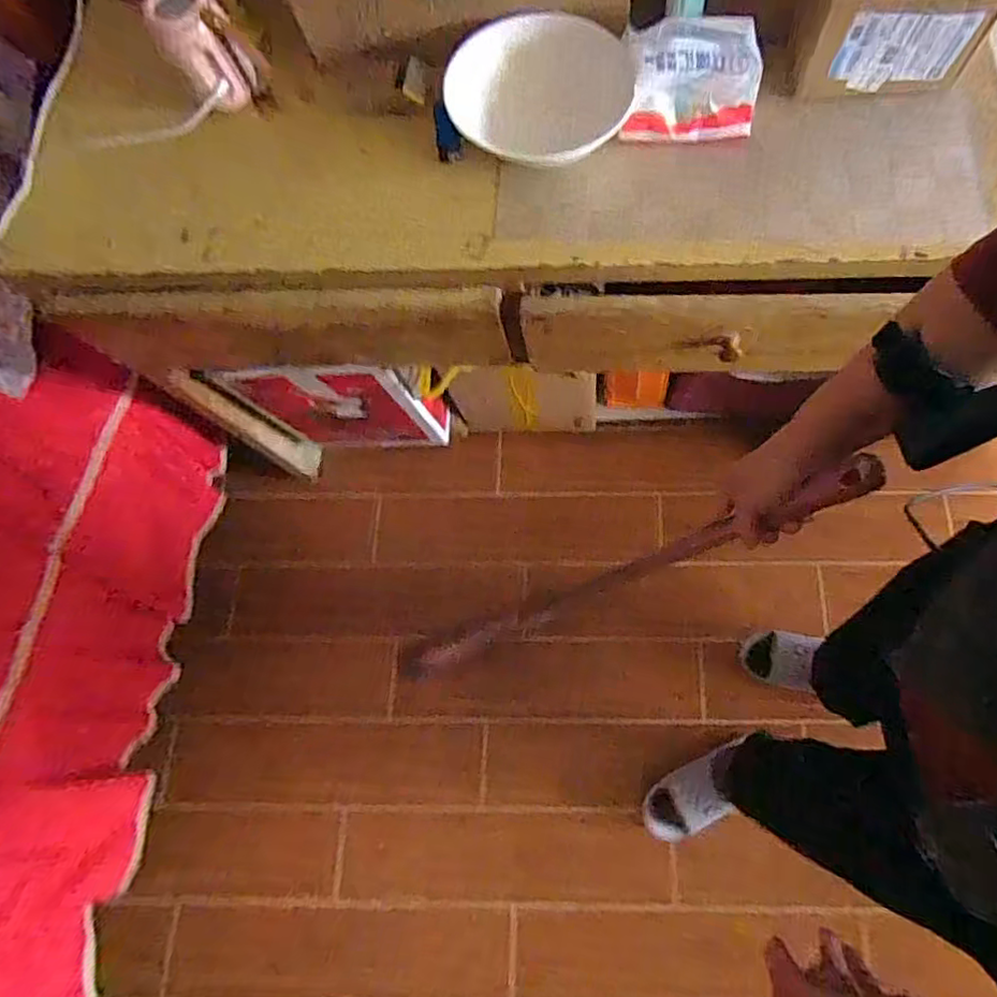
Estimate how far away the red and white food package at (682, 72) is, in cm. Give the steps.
Endpoints: (635, 80), (761, 80)
Actual size ≈ 13.5 cm
Apparent size = 761 - 635 = 126 px
Focal length ≈ 630 px
Depth = focal length * actual size / apparent size = 630 * 13.5 / 126 = 67.5 cm
